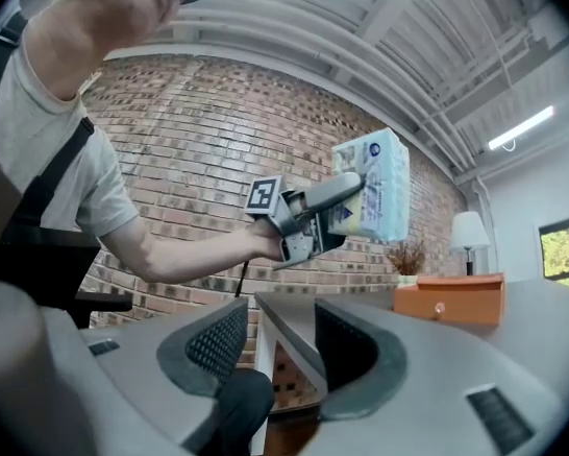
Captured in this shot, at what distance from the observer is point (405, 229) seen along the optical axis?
168mm

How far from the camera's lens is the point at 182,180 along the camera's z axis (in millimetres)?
572

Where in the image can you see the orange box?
(450, 297)

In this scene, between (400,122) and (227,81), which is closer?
(227,81)

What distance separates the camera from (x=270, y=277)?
612 millimetres

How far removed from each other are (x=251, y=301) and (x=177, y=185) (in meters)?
0.554

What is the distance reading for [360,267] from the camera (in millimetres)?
775

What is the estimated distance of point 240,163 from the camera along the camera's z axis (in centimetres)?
67.0

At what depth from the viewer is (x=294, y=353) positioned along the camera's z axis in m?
0.205

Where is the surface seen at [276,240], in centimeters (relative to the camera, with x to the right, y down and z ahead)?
(-1.2, 2.0, 24.5)

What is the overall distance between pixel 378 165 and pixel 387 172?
13mm

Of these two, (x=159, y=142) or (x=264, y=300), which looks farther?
(x=159, y=142)

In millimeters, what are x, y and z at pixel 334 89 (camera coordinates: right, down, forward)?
(461, -1254, 1116)

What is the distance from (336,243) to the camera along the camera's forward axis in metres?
0.252

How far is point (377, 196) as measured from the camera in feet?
0.508

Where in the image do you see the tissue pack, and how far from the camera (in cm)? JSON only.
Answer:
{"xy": [374, 187], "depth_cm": 15.8}

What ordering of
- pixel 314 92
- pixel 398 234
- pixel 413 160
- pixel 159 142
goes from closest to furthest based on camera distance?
pixel 398 234 → pixel 159 142 → pixel 314 92 → pixel 413 160

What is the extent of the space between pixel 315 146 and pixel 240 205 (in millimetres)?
569

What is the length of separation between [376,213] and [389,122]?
6.373ft
